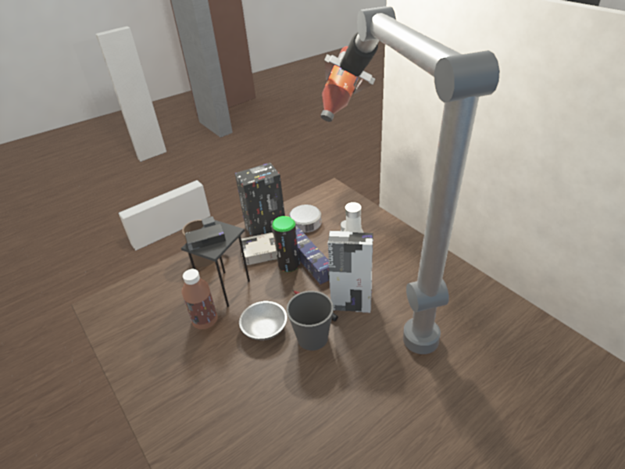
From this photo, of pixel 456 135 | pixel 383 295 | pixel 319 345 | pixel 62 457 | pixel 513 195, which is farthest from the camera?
pixel 62 457

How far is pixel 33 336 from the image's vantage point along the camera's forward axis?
87.48 inches

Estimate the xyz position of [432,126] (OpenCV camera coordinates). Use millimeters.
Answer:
(333, -300, 1302)

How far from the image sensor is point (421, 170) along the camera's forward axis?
4.636 ft

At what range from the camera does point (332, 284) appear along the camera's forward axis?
3.198 feet

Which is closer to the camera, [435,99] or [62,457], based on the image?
[435,99]

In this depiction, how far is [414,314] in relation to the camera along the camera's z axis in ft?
2.926

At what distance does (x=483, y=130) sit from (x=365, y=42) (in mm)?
426

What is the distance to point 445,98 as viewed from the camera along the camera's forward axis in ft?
1.912

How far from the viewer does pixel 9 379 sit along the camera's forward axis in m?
2.043

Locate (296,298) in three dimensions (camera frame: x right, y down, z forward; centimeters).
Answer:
(-3.2, 12.8, 94.1)

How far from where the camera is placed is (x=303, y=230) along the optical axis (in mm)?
1226

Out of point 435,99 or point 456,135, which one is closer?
point 456,135

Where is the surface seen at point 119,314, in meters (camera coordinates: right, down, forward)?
(-0.435, 0.180, 1.054)

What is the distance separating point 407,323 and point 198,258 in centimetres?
52.4

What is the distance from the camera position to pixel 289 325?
1.000 metres

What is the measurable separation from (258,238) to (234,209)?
177.2 cm

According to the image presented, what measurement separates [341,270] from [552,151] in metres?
0.553

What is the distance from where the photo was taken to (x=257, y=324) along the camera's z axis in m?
1.002

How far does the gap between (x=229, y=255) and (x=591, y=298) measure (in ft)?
2.915

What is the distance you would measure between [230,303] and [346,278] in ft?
0.924

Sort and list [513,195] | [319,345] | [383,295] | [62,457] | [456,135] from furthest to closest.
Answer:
[62,457] → [513,195] → [383,295] → [319,345] → [456,135]

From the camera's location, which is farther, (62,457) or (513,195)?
(62,457)
